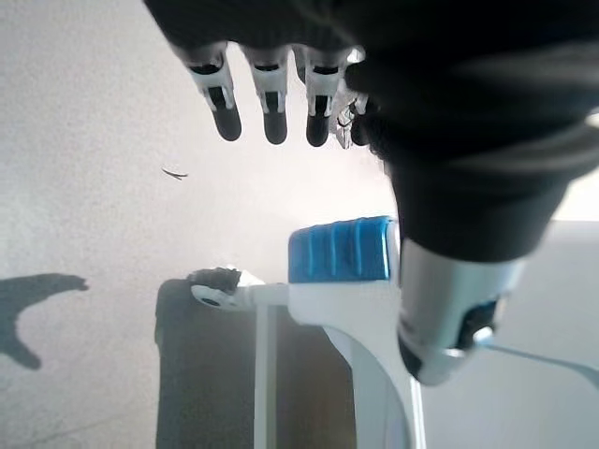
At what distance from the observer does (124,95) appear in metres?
0.571

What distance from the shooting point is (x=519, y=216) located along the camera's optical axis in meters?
0.064

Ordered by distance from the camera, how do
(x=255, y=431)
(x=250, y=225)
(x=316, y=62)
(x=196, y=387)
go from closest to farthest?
(x=316, y=62) → (x=255, y=431) → (x=196, y=387) → (x=250, y=225)

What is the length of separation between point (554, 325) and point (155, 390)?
600mm

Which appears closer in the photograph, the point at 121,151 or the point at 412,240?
the point at 412,240

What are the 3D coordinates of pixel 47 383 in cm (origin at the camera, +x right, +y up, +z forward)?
(-37.8, -20.9, 43.2)

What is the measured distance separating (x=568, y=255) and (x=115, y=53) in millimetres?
756

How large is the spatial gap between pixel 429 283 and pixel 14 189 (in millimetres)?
583

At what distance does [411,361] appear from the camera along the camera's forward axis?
4.48 inches

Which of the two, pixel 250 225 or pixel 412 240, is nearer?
pixel 412 240

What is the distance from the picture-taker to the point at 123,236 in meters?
0.534

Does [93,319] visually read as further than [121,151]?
No

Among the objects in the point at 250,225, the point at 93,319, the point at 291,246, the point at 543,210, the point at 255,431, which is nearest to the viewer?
the point at 543,210

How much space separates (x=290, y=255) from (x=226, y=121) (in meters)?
0.185

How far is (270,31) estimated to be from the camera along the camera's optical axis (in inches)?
3.02

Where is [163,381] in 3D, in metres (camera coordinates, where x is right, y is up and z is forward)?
(-0.264, -0.262, 0.554)

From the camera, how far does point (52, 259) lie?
0.456 metres

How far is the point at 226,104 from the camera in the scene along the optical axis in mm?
154

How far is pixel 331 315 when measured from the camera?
28.9 centimetres

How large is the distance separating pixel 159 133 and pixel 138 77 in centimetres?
11.3

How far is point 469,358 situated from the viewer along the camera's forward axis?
0.231m

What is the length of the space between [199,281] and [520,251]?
0.581m

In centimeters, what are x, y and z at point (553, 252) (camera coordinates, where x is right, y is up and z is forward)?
(18.5, -0.8, 21.9)
